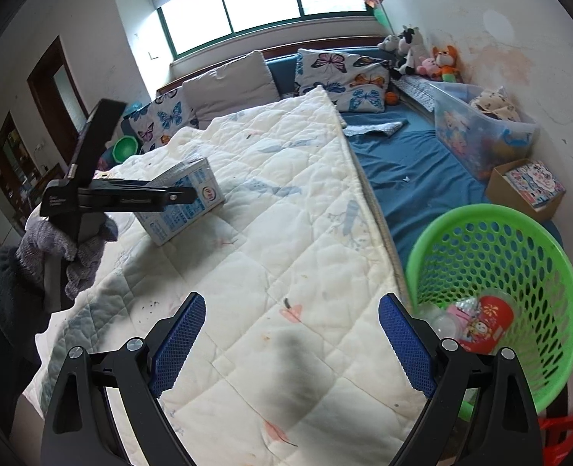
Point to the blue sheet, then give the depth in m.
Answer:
(423, 183), 0.656 m

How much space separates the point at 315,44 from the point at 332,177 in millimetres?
1785

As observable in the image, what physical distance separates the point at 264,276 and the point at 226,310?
0.146ft

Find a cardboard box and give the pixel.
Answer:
(526,190)

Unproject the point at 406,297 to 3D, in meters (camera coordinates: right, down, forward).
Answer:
(0.094, 0.051, 0.164)

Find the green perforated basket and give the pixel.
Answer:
(549, 328)

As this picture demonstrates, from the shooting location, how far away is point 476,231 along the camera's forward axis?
24.2 centimetres

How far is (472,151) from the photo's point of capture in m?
0.586

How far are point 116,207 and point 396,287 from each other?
23.9cm

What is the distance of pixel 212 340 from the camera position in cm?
17.1

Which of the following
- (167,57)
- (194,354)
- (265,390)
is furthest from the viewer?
(167,57)

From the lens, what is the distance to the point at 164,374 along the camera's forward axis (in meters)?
0.065

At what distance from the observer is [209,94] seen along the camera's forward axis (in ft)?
4.265

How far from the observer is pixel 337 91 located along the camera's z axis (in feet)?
3.877

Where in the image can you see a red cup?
[492, 324]

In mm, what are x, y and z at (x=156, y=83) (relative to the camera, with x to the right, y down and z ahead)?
(-1178, -1342, 1561)

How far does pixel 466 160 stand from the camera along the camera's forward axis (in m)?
0.639

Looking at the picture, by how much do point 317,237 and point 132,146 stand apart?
6.491ft

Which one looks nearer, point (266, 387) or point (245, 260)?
point (266, 387)

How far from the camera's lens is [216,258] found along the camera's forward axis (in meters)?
0.230

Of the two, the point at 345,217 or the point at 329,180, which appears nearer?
the point at 345,217
